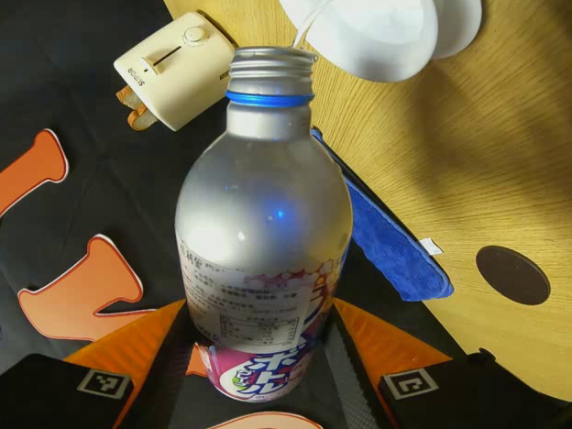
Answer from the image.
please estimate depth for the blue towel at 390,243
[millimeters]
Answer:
362mm.
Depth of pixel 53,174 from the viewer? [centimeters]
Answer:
43.2cm.
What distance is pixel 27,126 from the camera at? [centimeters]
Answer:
39.4cm.
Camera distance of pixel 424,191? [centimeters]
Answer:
24.9cm.
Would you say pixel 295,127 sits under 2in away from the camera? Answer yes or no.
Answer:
No.
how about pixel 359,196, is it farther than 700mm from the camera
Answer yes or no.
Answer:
No.
